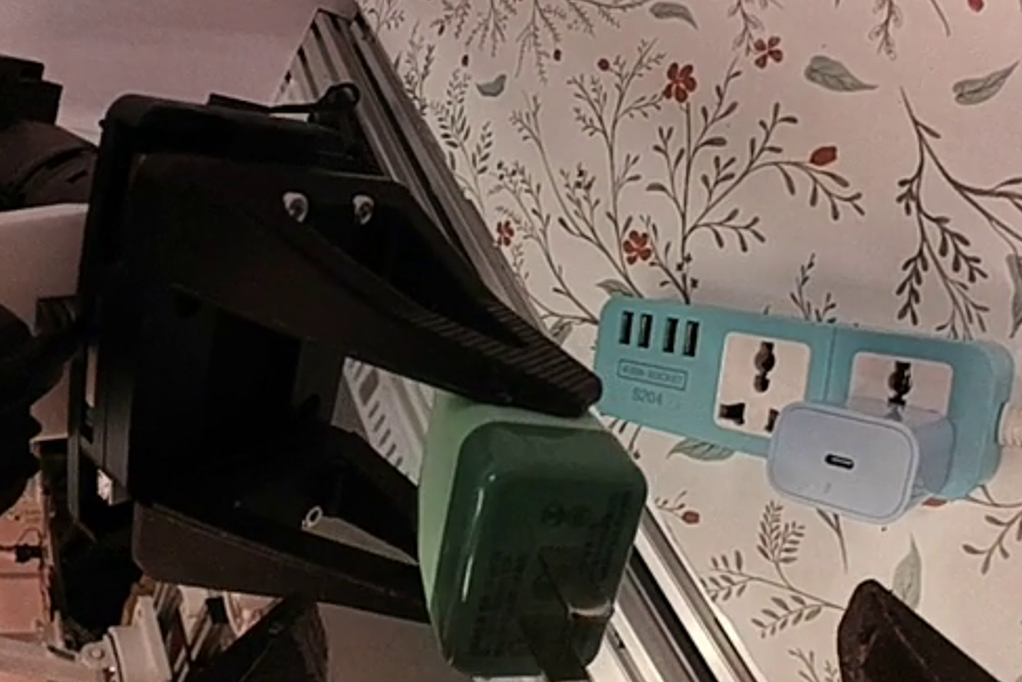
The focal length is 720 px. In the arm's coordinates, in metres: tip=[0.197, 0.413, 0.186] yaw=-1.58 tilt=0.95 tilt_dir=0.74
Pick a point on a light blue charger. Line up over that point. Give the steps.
Light blue charger: pixel (857, 456)
Spot straight below the gripper: (615, 621)
Gap right in the picture ~ 0.000 m
Gap up in the picture ~ 0.017 m
Picture right, in the arm's axes = (cos(yaw), sin(yaw)) = (cos(-1.58), sin(-1.58)) = (-0.009, -1.000)
Picture up, in the arm's axes = (-sin(yaw), cos(yaw)) = (1.000, -0.009)
Move = gap right * picture right + gap up * picture up = 0.000 * (-0.009, -1.000) + 0.017 * (1.000, -0.009) = (0.017, 0.000) m
Goal = tip + move = (0.197, 0.413) + (0.017, 0.000) = (0.214, 0.413) m
Length of the move = sqrt(0.017**2 + 0.000**2) = 0.017 m
Lined up already (within 0.02 m)? 0.017 < 0.02, so yes
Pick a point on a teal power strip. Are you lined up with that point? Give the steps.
Teal power strip: pixel (662, 347)
Spot straight below the gripper: (615, 621)
Gap right in the picture ~ -0.093 m (measured in the arm's xy plane; from this camera angle, the point appears right of the landing spot)
Gap up in the picture ~ 0.056 m
Picture right, in the arm's axes = (cos(yaw), sin(yaw)) = (cos(-1.58), sin(-1.58)) = (-0.009, -1.000)
Picture up, in the arm's axes = (-sin(yaw), cos(yaw)) = (1.000, -0.009)
Move = gap right * picture right + gap up * picture up = -0.093 * (-0.009, -1.000) + 0.056 * (1.000, -0.009) = (0.057, 0.092) m
Goal = tip + move = (0.197, 0.413) + (0.057, 0.092) = (0.254, 0.505) m
Length of the move = sqrt(0.057**2 + 0.092**2) = 0.108 m
Lined up (within 0.02 m)? 0.108 >= 0.02, so no
